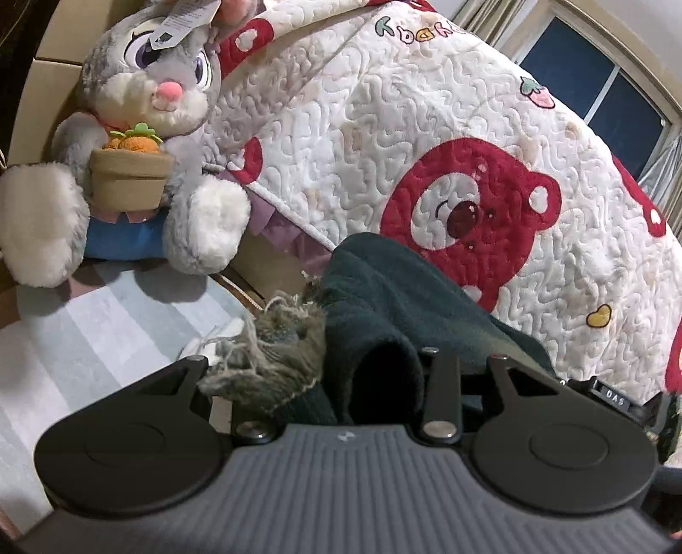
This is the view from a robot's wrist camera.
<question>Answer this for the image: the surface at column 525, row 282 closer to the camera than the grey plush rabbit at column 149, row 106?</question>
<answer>No</answer>
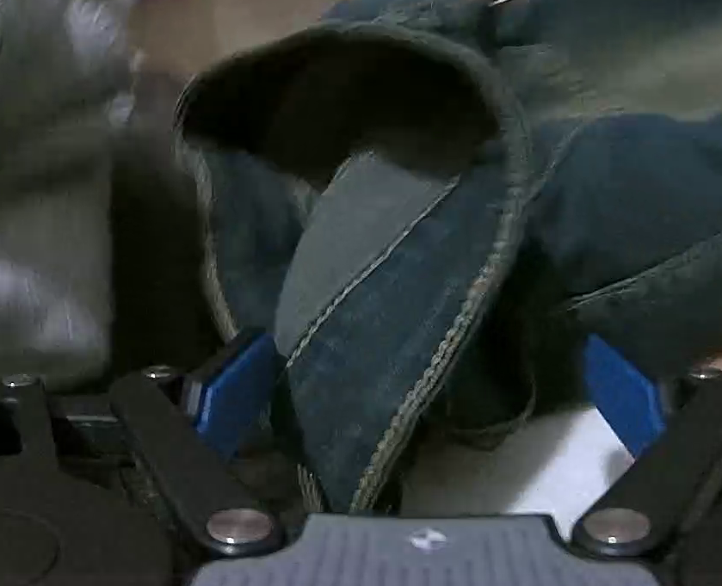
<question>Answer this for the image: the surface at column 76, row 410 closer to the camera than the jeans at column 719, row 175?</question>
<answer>Yes</answer>
